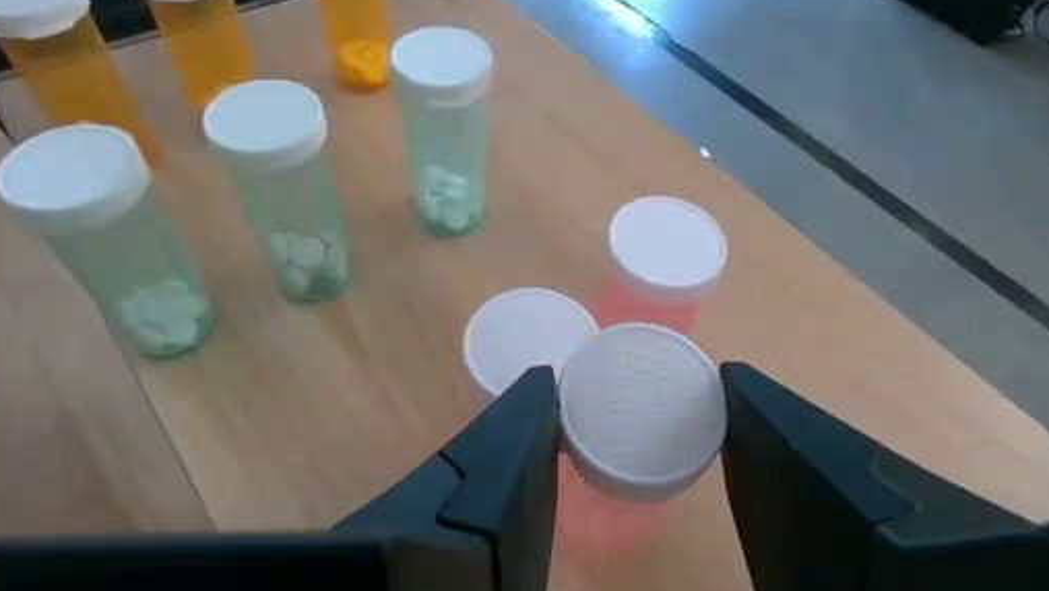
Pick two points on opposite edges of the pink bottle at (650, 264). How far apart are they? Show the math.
Real size ≈ 2.3 cm
Endpoints: (611, 255), (717, 281)
Apparent size = √((717 - 611)² + (281 - 255)²) = 109 px
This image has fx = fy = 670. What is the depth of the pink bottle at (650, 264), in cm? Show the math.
Depth = focal length · real size / apparent size = 670 · 2.3 / 109 = 14.1 cm
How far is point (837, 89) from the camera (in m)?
2.080
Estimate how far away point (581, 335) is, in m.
0.128
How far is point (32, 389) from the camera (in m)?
0.321
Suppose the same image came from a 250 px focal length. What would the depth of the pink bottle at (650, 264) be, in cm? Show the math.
Depth = focal length · real size / apparent size = 250 · 2.3 / 109 = 5.3 cm
